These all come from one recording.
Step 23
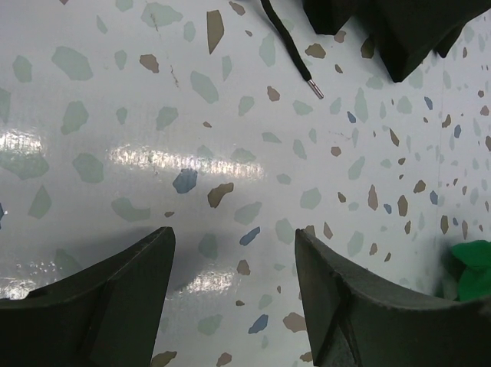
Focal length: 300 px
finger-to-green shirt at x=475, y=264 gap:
24.8 centimeters
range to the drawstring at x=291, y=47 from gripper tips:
13.2 centimeters
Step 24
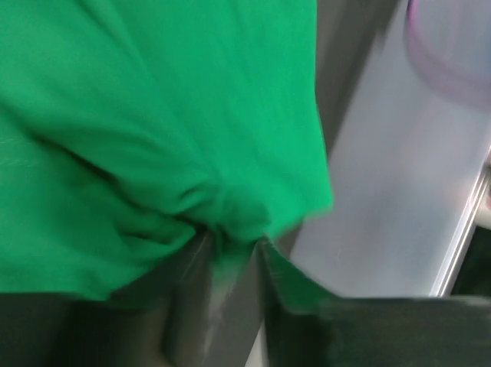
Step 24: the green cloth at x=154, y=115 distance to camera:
13.7 centimeters
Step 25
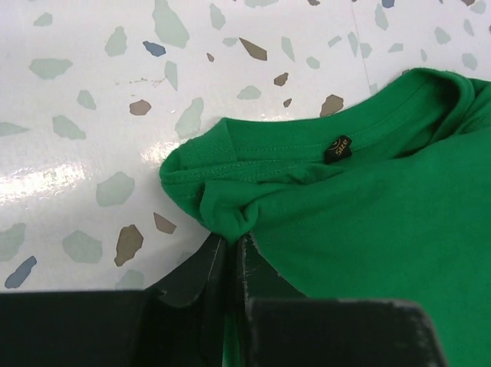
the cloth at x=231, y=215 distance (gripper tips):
1.3 centimeters
